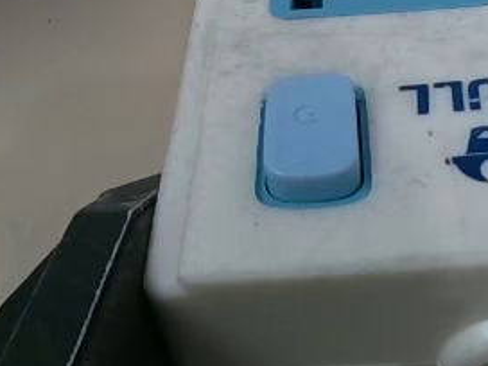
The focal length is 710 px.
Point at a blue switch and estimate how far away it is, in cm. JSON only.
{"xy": [311, 140], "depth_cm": 7.6}
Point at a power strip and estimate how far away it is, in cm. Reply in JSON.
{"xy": [411, 198], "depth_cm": 7.4}
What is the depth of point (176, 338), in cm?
7.3
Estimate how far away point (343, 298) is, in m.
0.071
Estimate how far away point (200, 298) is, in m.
0.069
